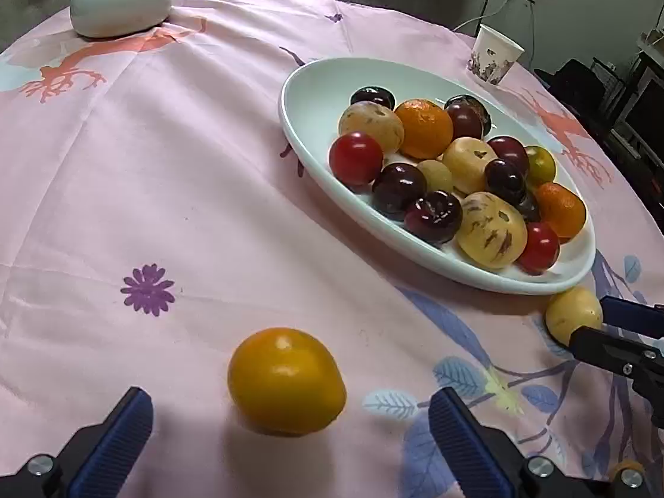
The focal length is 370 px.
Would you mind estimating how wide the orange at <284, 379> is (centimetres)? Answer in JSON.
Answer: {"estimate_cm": 3.7}
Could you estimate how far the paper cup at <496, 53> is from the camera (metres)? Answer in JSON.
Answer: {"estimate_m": 0.362}
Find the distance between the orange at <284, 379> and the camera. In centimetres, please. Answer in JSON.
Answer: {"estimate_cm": 11.3}
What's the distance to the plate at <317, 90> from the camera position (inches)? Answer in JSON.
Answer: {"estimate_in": 9.7}
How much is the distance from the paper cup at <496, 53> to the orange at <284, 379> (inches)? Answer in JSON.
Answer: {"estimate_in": 20.2}
